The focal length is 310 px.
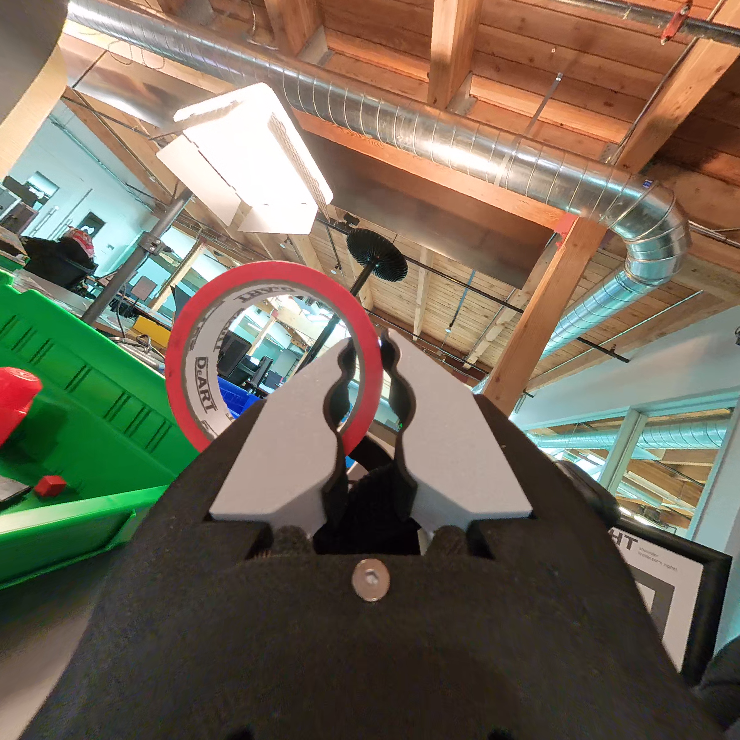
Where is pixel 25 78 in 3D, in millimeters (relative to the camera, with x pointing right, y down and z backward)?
(-421, -356, -379)

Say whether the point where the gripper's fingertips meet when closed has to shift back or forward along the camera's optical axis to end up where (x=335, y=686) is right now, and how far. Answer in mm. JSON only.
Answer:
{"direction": "back", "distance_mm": 112}

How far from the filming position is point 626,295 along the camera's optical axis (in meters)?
1.995

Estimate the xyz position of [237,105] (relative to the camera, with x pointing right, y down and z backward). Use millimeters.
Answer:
(-202, -402, -471)

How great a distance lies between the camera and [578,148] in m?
2.065

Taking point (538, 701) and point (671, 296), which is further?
point (671, 296)

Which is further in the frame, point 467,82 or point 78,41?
point 78,41

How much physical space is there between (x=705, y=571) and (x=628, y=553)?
0.089 metres

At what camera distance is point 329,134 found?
250.0 cm

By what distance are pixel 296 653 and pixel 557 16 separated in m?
2.755

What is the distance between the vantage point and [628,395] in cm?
288.1

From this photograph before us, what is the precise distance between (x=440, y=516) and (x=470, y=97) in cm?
303.9

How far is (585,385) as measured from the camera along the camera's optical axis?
3809mm

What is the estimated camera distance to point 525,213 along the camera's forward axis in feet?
7.135

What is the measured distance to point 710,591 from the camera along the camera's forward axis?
424mm

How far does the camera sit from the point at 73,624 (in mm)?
153

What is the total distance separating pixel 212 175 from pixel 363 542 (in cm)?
81.5

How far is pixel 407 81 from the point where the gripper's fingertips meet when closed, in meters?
3.104

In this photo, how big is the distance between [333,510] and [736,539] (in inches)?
95.03

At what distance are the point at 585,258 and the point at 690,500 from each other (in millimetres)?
3419

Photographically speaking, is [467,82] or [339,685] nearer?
[339,685]

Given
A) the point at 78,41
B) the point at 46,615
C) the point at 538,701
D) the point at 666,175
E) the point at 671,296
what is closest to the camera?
the point at 538,701

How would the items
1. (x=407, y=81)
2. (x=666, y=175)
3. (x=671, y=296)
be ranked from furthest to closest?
(x=671, y=296), (x=407, y=81), (x=666, y=175)

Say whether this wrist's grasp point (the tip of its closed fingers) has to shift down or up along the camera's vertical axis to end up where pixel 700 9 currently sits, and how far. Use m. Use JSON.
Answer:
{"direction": "up", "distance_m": 1.638}

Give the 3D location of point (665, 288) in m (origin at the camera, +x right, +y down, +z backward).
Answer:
(2.575, -0.711, -2.706)

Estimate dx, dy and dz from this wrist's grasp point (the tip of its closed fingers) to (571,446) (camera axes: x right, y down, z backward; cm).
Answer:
(253.2, 97.7, -374.5)

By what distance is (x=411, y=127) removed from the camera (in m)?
1.834
